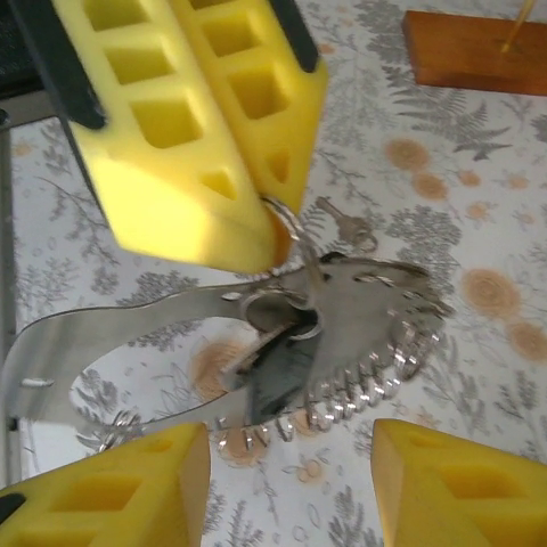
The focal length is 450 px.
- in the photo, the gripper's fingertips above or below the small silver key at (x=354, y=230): below
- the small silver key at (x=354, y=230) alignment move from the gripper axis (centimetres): right: 5.3 and down: 4.3
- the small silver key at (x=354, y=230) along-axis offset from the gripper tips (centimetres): 25.1
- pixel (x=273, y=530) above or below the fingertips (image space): below
